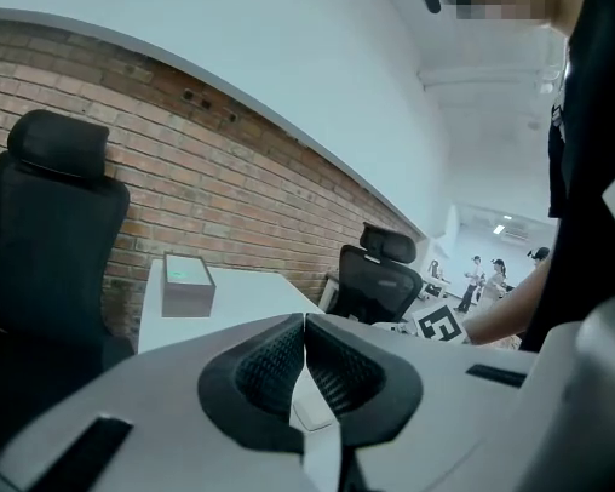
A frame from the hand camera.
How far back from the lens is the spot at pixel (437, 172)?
around 216.9 centimetres

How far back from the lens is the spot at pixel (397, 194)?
around 145.4 centimetres

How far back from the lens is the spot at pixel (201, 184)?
around 63.0 centimetres

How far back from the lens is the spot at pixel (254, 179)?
around 76.9 centimetres

